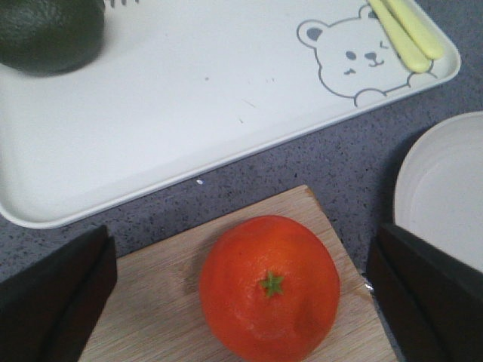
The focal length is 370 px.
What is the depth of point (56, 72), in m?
0.290
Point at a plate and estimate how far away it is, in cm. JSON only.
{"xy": [438, 196], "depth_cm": 27.6}
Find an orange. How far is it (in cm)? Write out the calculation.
Pixel: (270, 284)
Opposite edges: (199, 288), (339, 288)
Span in the image = 339 - 199 = 140 px
Actual span ≈ 7.0 cm
Distance from the camera = focal length × actual span / span in the image = 370 × 7.0 / 140 = 18.5 cm
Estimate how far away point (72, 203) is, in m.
0.243
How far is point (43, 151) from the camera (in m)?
0.258
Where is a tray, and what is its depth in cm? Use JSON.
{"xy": [195, 86], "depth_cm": 29.7}
